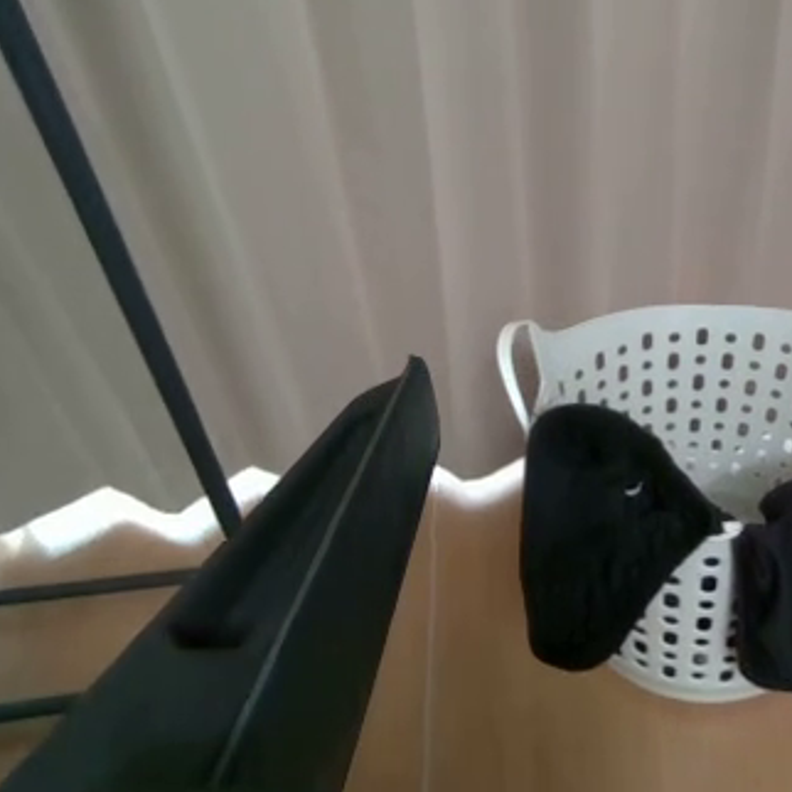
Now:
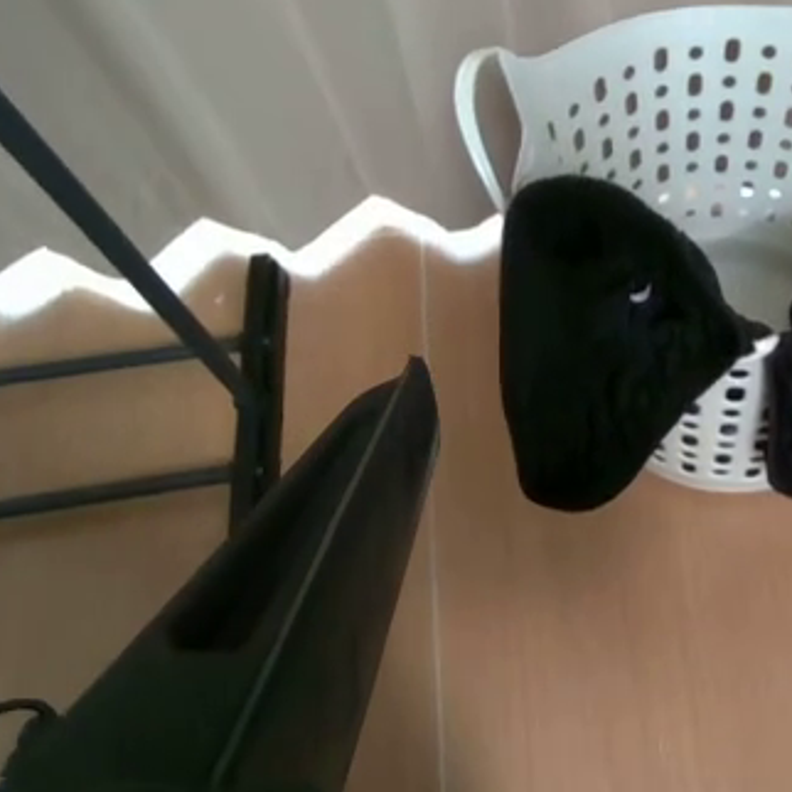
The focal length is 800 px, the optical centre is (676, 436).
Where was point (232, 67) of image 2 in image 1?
[311, 342]
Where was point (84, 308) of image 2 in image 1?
[132, 539]
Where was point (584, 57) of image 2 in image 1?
[589, 335]
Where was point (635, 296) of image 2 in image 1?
[629, 491]
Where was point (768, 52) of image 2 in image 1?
[730, 338]
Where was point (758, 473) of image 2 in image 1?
[732, 675]
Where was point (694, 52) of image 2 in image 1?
[673, 337]
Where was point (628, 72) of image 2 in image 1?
[621, 349]
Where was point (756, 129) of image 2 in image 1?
[722, 396]
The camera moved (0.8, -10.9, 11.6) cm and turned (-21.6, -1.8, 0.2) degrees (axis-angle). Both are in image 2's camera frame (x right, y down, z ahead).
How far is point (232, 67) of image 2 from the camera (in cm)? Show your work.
Match in image 1: (311, 342)
Lens distortion: too large to triangulate
Depth ≈ 74.5 cm
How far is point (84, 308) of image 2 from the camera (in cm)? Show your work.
Match in image 1: (132, 539)
Lens distortion: too large to triangulate
Depth ≈ 93.0 cm
